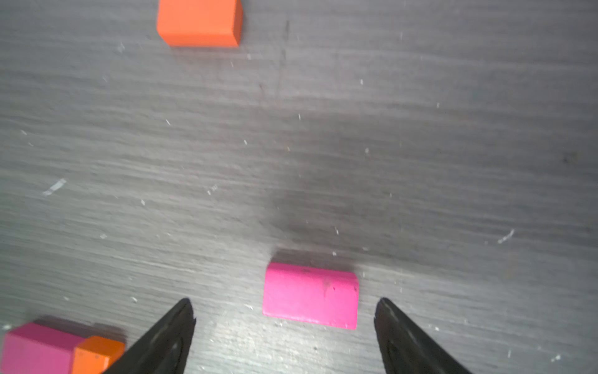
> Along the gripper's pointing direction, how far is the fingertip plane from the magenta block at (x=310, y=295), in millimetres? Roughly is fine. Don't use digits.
Twenty-seven millimetres.
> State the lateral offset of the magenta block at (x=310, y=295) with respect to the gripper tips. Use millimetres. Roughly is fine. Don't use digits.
Right by thirteen millimetres.
